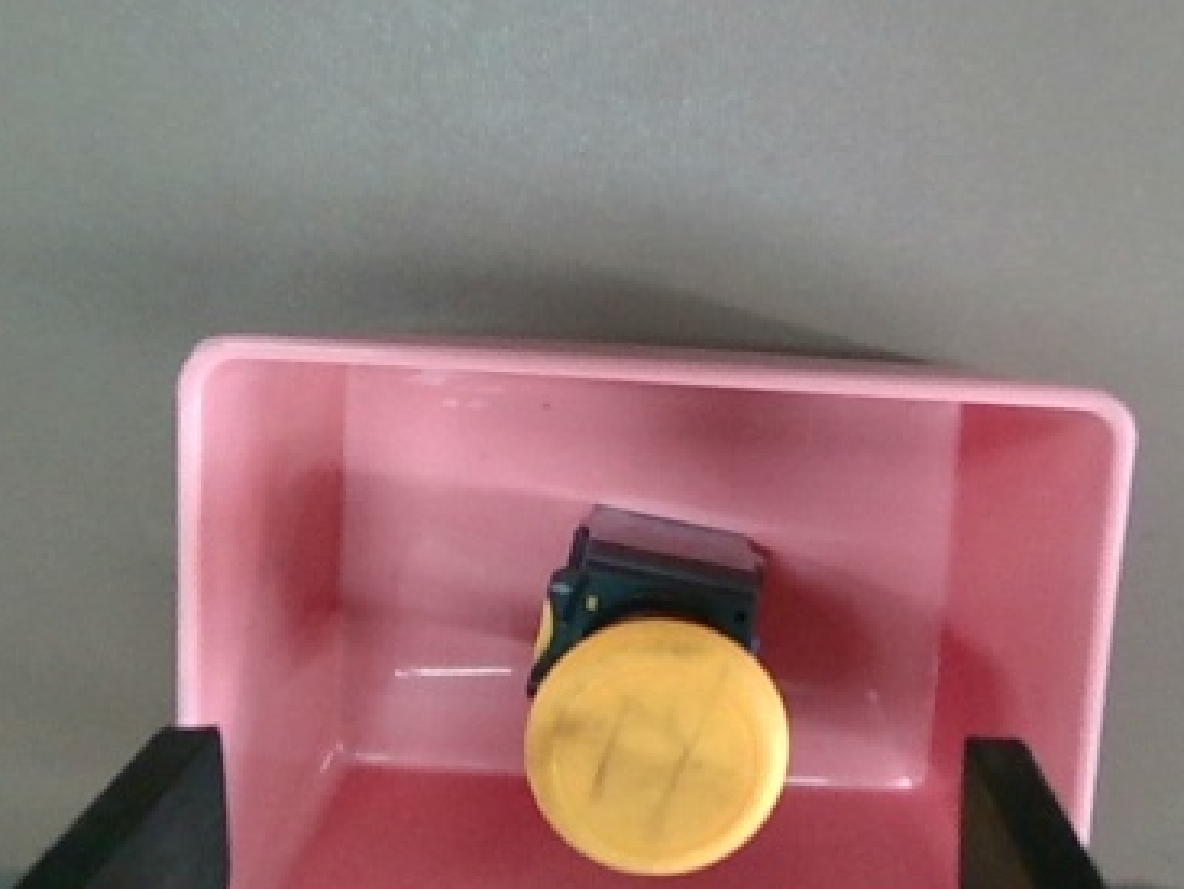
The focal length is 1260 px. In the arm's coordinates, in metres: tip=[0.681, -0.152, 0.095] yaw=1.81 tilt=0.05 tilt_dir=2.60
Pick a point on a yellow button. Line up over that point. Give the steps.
Yellow button: pixel (658, 748)
Spot straight below the gripper: (607, 716)
Error right in the picture ≈ 0.007 m
Error up in the picture ≈ -0.005 m
Picture right, in the arm's axes = (cos(yaw), sin(yaw)) = (cos(1.81), sin(1.81)) = (-0.237, 0.972)
Picture up, in the arm's axes = (-sin(yaw), cos(yaw)) = (-0.972, -0.237)
Move = error right × picture right + error up × picture up = 0.007 × (-0.237, 0.972) + (-0.005) × (-0.972, -0.237) = (0.003, 0.008) m
Target = tip + move = (0.681, -0.152) + (0.003, 0.008) = (0.684, -0.144) m
Distance to move = √(0.003² + 0.008²) = 0.009 m
Already lined up (within 0.02 m)? 0.009 < 0.02, so yes
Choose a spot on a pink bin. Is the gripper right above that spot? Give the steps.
Pink bin: pixel (1052, 531)
Spot straight below the gripper: (607, 716)
Error right in the picture ≈ 0.076 m
Error up in the picture ≈ 0.016 m
Picture right, in the arm's axes = (cos(yaw), sin(yaw)) = (cos(1.81), sin(1.81)) = (-0.237, 0.972)
Picture up, in the arm's axes = (-sin(yaw), cos(yaw)) = (-0.972, -0.237)
Move = error right × picture right + error up × picture up = 0.076 × (-0.237, 0.972) + 0.016 × (-0.972, -0.237) = (-0.034, 0.070) m
Target = tip + move = (0.681, -0.152) + (-0.034, 0.070) = (0.647, -0.082) m
Distance to move = √((-0.034)² + 0.070²) = 0.078 m
Lined up (within 0.02 m)? 0.078 ≥ 0.02, so no
